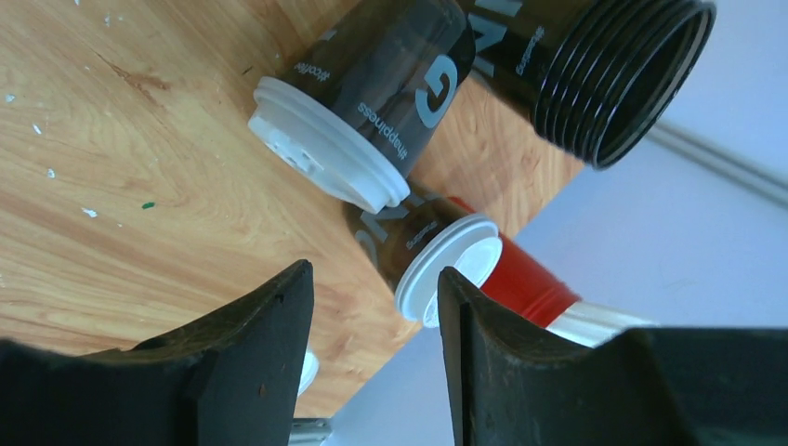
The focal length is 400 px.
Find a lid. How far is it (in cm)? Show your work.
Pixel: (305, 134)
Edge pixels: (254, 95), (398, 205)
Size in pixels = √((398 - 254)² + (205 - 95)²) = 181 px
Real size ≈ 8.4 cm
Distance from the camera = focal length × real size / size in pixels = 400 × 8.4 / 181 = 18.6 cm
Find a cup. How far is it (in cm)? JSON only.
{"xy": [351, 111], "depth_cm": 17.6}
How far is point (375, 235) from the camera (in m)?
0.28
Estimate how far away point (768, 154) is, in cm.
55.2
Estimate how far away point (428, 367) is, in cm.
62.2
